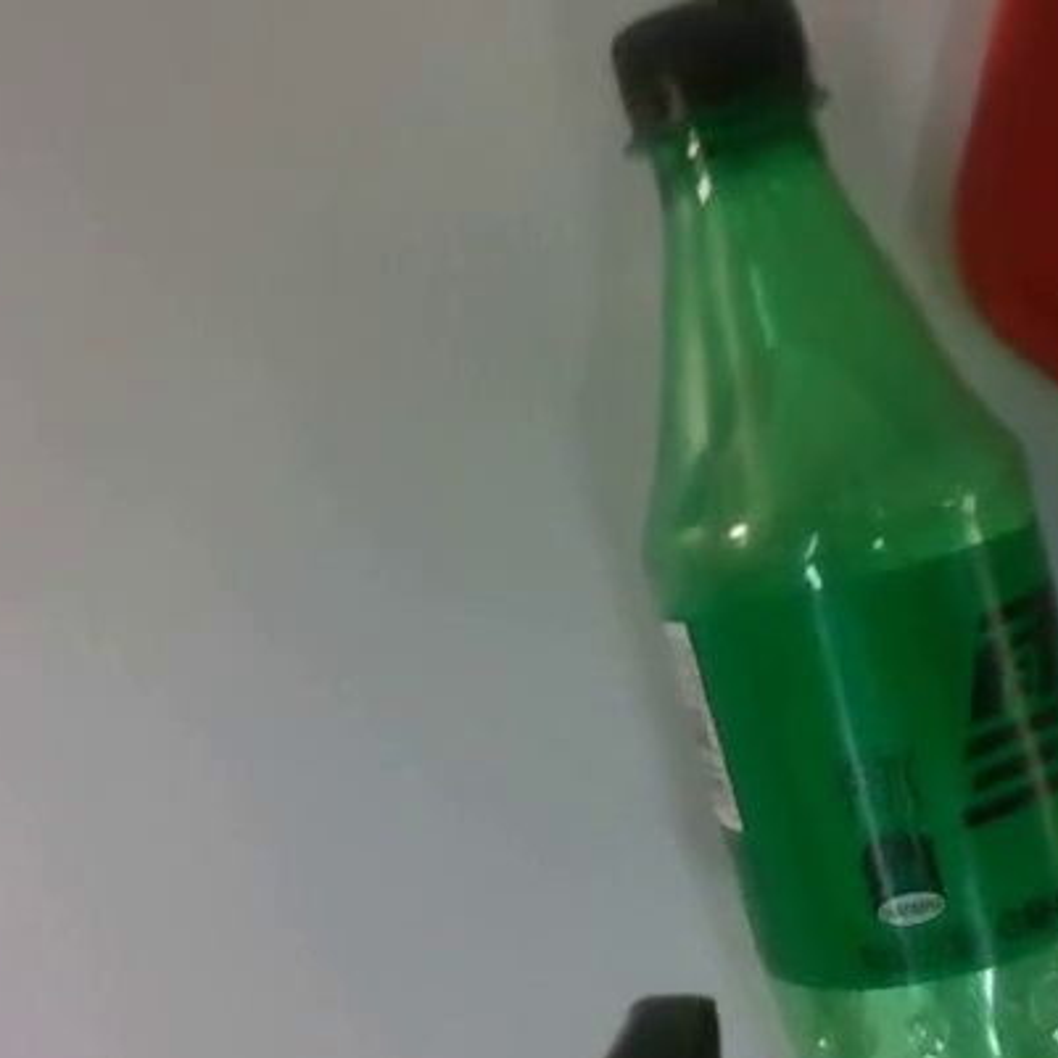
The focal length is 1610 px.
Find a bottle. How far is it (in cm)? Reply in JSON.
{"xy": [845, 552], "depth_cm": 23.2}
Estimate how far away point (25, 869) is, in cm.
27.0
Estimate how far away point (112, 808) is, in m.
0.270
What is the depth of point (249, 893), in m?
0.276
